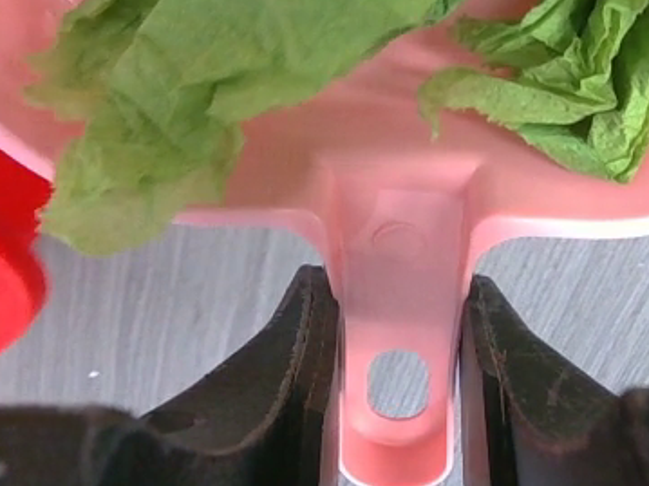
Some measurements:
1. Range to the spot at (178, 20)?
10.3cm
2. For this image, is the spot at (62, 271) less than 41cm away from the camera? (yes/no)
yes
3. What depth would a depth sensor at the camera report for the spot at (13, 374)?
33.9cm
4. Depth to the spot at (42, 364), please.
33.4cm
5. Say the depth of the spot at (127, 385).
33.5cm
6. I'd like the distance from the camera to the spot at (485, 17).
11.4cm
